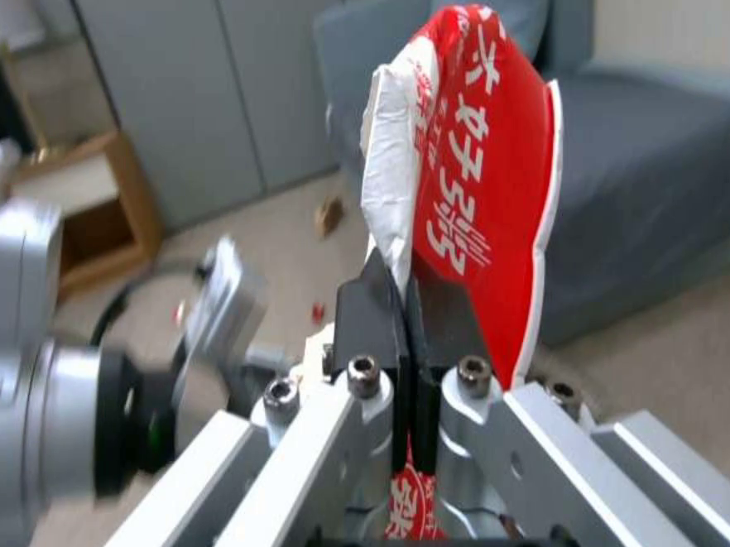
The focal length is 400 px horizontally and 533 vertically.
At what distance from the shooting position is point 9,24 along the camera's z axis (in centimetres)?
151.7

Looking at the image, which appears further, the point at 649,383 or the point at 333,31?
the point at 333,31

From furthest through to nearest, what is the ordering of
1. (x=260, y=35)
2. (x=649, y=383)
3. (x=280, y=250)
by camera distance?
1. (x=260, y=35)
2. (x=280, y=250)
3. (x=649, y=383)

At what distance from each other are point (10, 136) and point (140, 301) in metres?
0.790

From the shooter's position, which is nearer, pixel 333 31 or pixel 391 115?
pixel 391 115

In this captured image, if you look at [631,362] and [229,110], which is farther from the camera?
[229,110]

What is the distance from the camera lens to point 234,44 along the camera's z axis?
183.6 cm

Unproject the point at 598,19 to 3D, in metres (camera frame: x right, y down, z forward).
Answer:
(0.686, -0.560, 1.191)

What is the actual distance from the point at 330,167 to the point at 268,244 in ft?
1.844

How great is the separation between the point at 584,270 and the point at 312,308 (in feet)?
2.489

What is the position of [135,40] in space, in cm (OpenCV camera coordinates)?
(-99.1, -75.6, 175.2)

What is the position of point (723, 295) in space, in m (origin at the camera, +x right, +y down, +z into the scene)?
(0.731, 0.034, 0.818)

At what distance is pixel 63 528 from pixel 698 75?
5.039 feet

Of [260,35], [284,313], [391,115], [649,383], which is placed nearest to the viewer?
[391,115]

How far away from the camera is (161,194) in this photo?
1973 millimetres

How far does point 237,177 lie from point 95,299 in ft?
2.438

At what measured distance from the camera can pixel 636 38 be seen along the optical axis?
42.94 inches

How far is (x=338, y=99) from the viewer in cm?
182.7

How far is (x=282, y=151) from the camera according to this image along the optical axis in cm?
202.8

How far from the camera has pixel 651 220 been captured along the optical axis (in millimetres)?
720

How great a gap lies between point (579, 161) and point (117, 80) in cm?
188.1

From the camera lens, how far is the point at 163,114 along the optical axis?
6.119ft

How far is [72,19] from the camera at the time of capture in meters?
1.670
